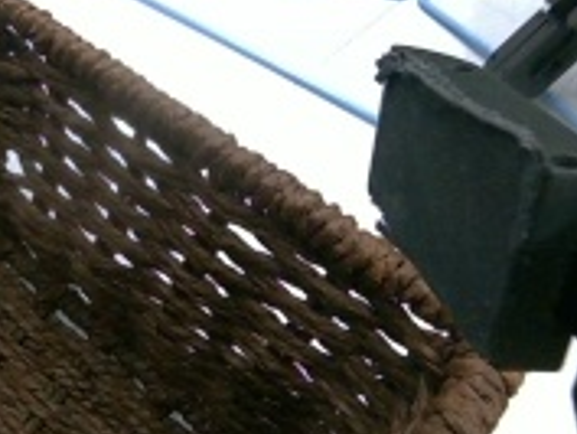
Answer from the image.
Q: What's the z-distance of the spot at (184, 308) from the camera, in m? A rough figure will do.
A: 0.20 meters
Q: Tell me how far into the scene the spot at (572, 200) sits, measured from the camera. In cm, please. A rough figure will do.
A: 8 centimeters
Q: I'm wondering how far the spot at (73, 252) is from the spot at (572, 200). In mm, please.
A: 160 millimeters
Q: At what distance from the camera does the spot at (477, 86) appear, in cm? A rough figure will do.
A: 10 centimeters
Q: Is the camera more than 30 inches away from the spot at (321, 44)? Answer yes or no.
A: no
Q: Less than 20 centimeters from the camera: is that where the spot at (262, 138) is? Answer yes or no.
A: no
